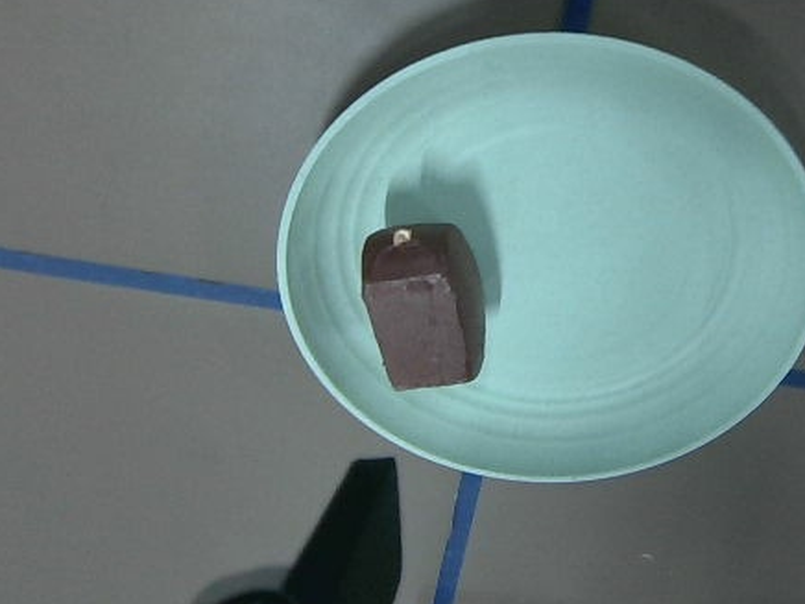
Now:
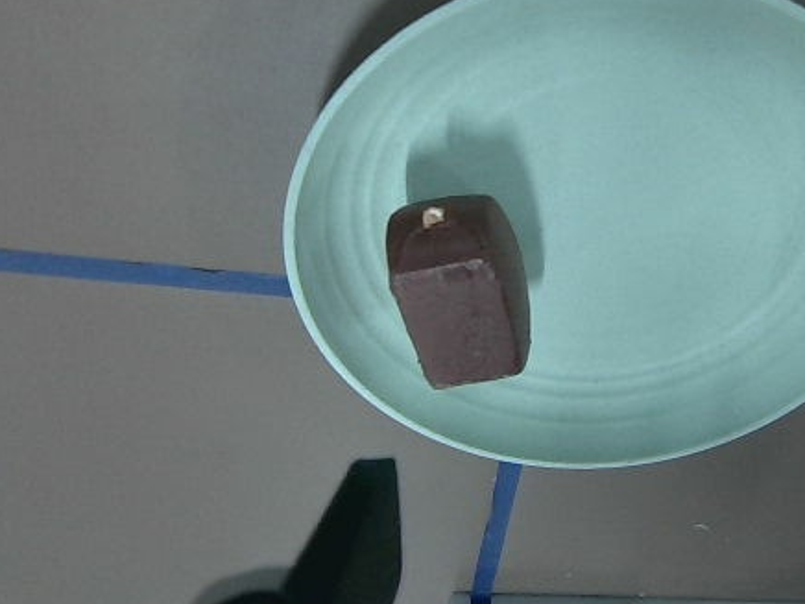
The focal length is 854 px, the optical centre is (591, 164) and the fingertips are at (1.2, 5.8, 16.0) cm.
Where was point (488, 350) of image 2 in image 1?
[443, 356]
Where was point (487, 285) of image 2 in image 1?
[444, 298]
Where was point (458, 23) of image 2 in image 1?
[434, 75]
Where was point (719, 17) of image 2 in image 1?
[649, 83]
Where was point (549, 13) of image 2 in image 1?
[510, 73]
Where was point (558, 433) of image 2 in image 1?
[512, 448]
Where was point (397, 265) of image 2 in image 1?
[369, 275]
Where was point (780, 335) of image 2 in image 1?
[711, 367]
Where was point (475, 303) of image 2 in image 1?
[433, 313]
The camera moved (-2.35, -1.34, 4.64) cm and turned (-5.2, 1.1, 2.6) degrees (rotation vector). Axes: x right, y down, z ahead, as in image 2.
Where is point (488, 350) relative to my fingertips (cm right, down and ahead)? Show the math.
Same point in image 1: (443, 356)
Lens distortion: small
With the camera's turn undone = (443, 356) rotated by (5.2, -1.1, -2.6) degrees = (436, 283)
Shift in y = 283 - 350 = -67 px
Pixels from centre = 283 - 164 = 119 px
Depth = (focal length * move down - pixels from centre * move ahead) / shift = (854 * (-1.34) - 119 * 4.64) / (-67) = (-1144.36 - 552.16) / (-67) = -1696.52 / (-67) = 25.3 cm
Right of the camera = (x - centre x) * depth / focal length = (488 - 591) * 25.3 / 854 = -3.1 cm
Down from the camera = (y - centre y) * depth / focal length = (350 - 164) * 25.3 / 854 = 5.5 cm
From the fingertips = (right, down, depth) - fingertips = (-3.1, 5.5, 25.3) - (1.2, 5.8, 16.0) = (-4.3, -0.3, 9.3) cm
If I closed now, would that point be between the fingertips? no
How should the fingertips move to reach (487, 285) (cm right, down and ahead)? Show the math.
Same point in image 1: (444, 298)
Lens distortion: small
With the camera's turn undone = (444, 298) rotated by (5.2, -1.1, -2.6) degrees = (433, 227)
Shift in y = 227 - 285 = -58 px
Pixels from centre = 227 - 164 = 63 px
Depth = (focal length * move down - pixels from centre * move ahead) / shift = (854 * (-1.34) - 63 * 4.64) / (-58) = (-1144.36 - 292.32) / (-58) = -1436.68 / (-58) = 24.8 cm
Right of the camera = (x - centre x) * depth / focal length = (487 - 591) * 24.8 / 854 = -3.0 cm
Down from the camera = (y - centre y) * depth / focal length = (285 - 164) * 24.8 / 854 = 3.5 cm
From the fingertips = (right, down, depth) - fingertips = (-3.0, 3.5, 24.8) - (1.2, 5.8, 16.0) = (-4.2, -2.3, 8.8) cm
If I closed now, would that point be between the fingertips? no
